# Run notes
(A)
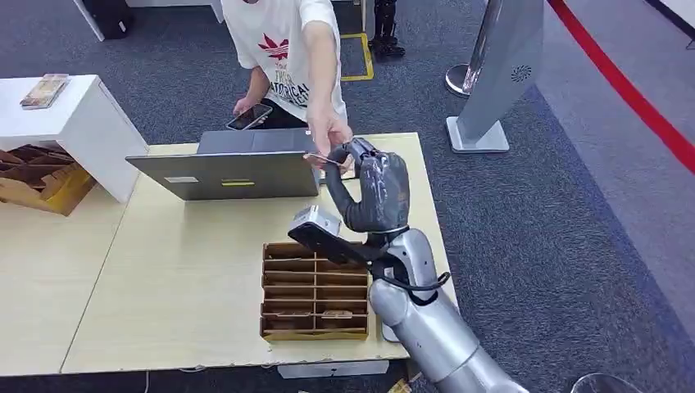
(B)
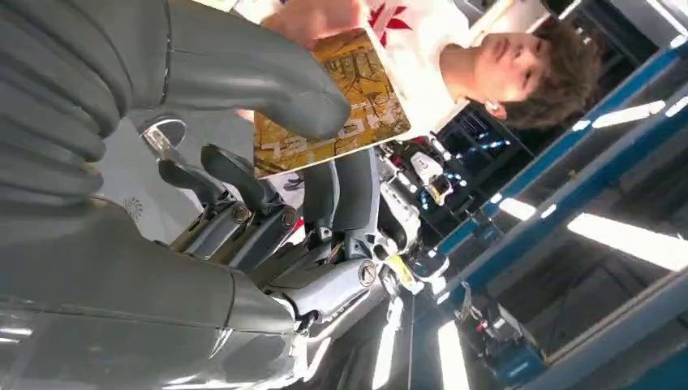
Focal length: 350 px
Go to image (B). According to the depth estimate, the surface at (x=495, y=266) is 398 cm from the camera.
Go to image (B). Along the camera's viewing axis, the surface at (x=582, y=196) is 370 cm out.
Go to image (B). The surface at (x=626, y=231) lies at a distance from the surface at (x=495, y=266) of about 153 cm.
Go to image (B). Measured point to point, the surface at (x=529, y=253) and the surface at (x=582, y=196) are 81 cm apart.
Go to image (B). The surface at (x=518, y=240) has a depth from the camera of 389 cm.
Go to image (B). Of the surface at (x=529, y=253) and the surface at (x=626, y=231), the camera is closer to the surface at (x=626, y=231).
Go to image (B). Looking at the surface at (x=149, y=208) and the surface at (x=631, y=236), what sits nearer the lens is the surface at (x=149, y=208).
